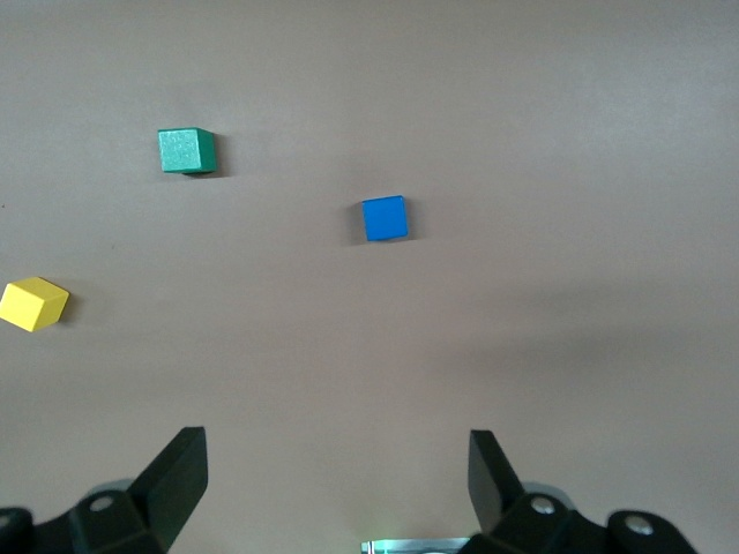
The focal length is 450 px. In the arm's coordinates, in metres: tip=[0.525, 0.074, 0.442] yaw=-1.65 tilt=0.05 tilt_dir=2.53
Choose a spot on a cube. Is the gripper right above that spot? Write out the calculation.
Cube: pixel (386, 222)
Spot straight below the gripper: (369, 270)
Offset right in the picture: about 0.022 m
Offset up in the picture: about 0.066 m
Picture right, in the arm's axes = (cos(yaw), sin(yaw)) = (cos(-1.65), sin(-1.65)) = (-0.079, -0.997)
Picture up, in the arm's axes = (-sin(yaw), cos(yaw)) = (0.997, -0.079)
Move = offset right * picture right + offset up * picture up = 0.022 * (-0.079, -0.997) + 0.066 * (0.997, -0.079) = (0.064, -0.027) m
Goal = tip + move = (0.525, 0.074) + (0.064, -0.027) = (0.589, 0.047) m
Length of the move = sqrt(0.064^2 + (-0.027)^2) = 0.069 m
Lined up (within 0.02 m)? 0.069 >= 0.02, so no
